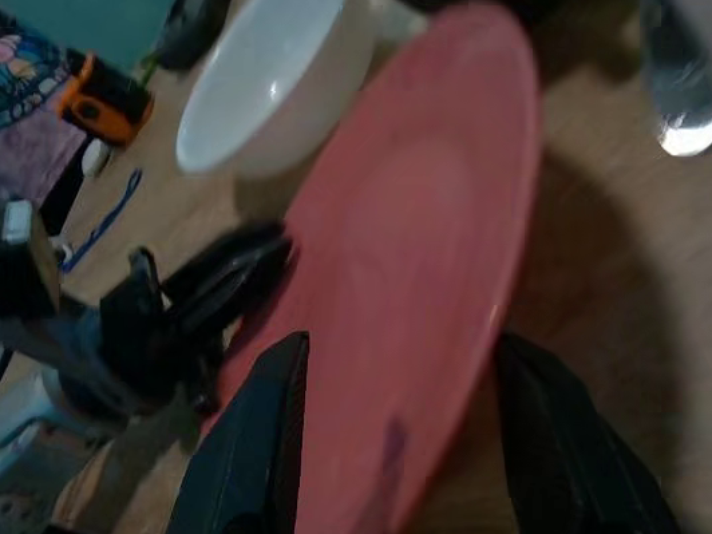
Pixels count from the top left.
> Would pixel (98,275) be farther from the viewpoint than pixel (605,133)? (Y/N)
Y
> Under 8.8 centimetres from the camera, the spoon at (684,90)? (Y/N)
N
> I'd like the distance from the camera to pixel (44,427). Tell me briefly.
In camera coordinates, pixel (44,427) has a depth of 25.5 centimetres.
> Figure out the depth difference between pixel (533,348) and the closer pixel (598,487)
Tell me briefly.
From the viewpoint, pixel (533,348) is farther than pixel (598,487) by approximately 2.7 centimetres.
> Which is more close to camera, pixel (4,487) or pixel (378,272)? Tell me briefly.
For pixel (4,487) versus pixel (378,272), closer to the camera is pixel (378,272).
> From pixel (605,133), how far is the spoon at (684,90)? Tell me briefly.
The 3D distance between pixel (605,133) and the spoon at (684,90) comes to 2.4 centimetres.
